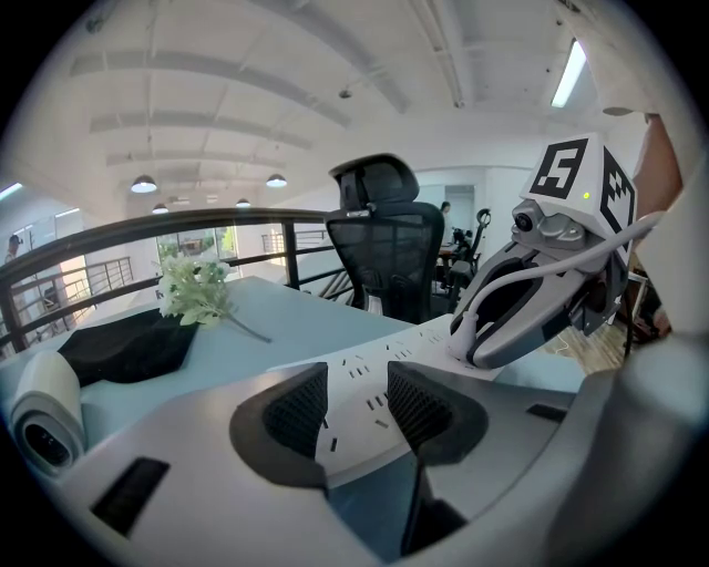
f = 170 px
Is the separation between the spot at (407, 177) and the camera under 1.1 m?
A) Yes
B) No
A
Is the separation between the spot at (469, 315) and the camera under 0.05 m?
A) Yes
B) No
B
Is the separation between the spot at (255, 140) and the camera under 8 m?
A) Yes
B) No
A
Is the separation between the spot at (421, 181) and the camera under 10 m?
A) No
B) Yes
B
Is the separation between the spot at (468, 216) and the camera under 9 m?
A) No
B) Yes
B
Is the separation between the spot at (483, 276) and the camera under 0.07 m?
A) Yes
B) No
B
